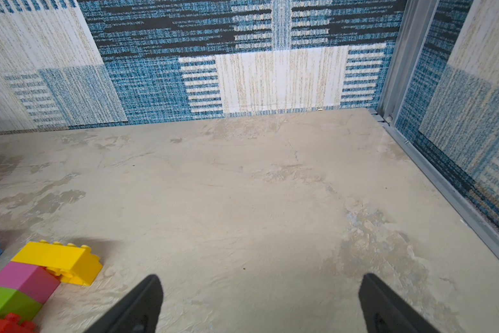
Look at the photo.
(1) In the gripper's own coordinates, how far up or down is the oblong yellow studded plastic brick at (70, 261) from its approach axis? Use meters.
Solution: down: 0.075 m
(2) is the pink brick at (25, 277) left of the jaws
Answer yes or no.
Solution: yes
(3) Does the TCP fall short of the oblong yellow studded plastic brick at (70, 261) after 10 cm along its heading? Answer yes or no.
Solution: no
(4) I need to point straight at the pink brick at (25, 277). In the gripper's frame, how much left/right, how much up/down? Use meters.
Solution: left: 0.209 m and down: 0.080 m
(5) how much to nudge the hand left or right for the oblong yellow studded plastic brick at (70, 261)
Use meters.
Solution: left: 0.177 m
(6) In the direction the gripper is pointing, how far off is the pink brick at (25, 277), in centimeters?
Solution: 6.6 cm
